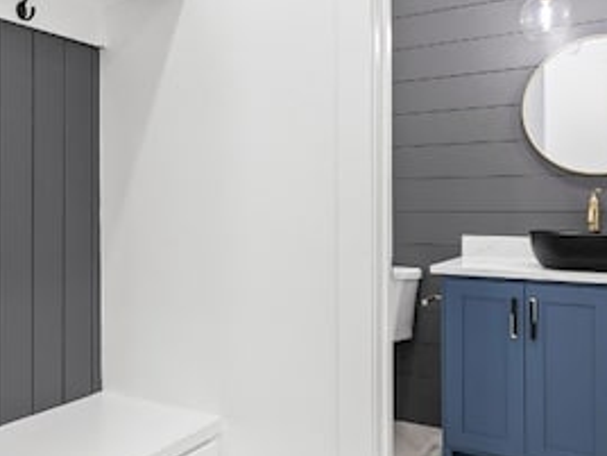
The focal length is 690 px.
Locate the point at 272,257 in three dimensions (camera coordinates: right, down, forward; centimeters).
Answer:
(-9, 8, 184)

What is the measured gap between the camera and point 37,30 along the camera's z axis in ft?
6.20

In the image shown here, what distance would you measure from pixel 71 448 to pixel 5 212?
649mm

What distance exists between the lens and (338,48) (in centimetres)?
173

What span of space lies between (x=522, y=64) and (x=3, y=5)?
2267mm

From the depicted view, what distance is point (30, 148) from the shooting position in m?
1.89

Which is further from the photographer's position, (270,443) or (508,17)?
(508,17)

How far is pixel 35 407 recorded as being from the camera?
1.93 m

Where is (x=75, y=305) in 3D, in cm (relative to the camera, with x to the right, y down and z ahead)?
(-69, 23, 205)

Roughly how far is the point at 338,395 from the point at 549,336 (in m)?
1.23

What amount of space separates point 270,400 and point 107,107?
1007 mm

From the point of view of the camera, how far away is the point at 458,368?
113 inches

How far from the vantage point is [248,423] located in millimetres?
1891

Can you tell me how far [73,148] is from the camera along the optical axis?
2.03 meters

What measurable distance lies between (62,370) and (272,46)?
112 cm

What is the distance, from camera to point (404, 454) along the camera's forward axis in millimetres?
3126

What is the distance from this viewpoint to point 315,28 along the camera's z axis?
176cm

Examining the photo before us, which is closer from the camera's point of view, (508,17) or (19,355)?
(19,355)

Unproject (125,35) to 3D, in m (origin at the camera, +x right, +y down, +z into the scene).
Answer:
(-0.54, -0.58, 2.05)

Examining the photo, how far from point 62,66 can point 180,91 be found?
0.37m
